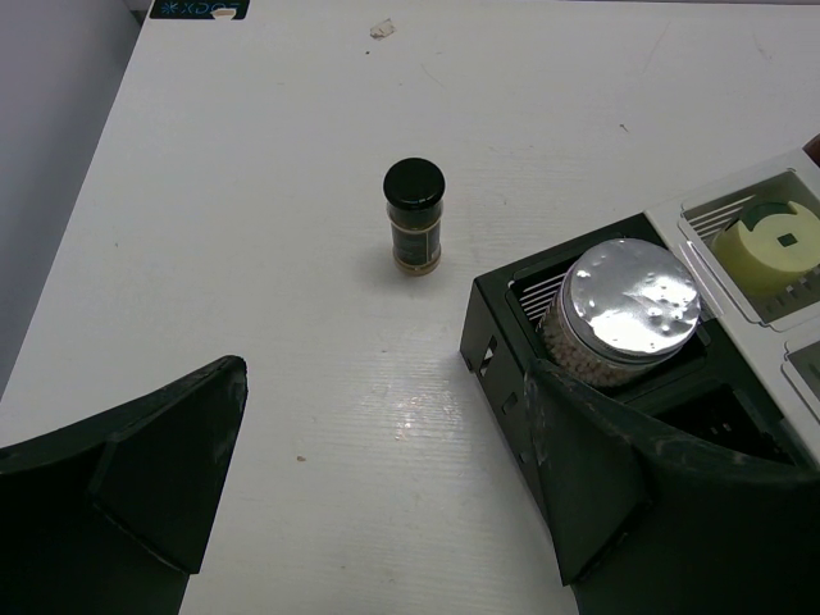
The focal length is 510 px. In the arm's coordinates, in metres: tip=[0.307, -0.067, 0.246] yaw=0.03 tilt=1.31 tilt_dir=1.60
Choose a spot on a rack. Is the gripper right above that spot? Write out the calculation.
Rack: at (493, 327)
Going straight down, the gripper lands at: (397, 469)
Gap right in the image: about 0.054 m
Gap up in the image: about 0.059 m
Image right, in the arm's axes = (cos(yaw), sin(yaw)) = (cos(0.03), sin(0.03)) = (1.000, 0.030)
Image up, in the arm's axes = (-sin(yaw), cos(yaw)) = (-0.030, 1.000)
Move = gap right * image right + gap up * image up = 0.054 * (1.000, 0.030) + 0.059 * (-0.030, 1.000) = (0.052, 0.061) m
Goal = tip + move = (0.307, -0.067) + (0.052, 0.061) = (0.359, -0.006) m
Length of the move = sqrt(0.052^2 + 0.061^2) = 0.080 m
Lined up (within 0.02 m)? 0.080 >= 0.02, so no
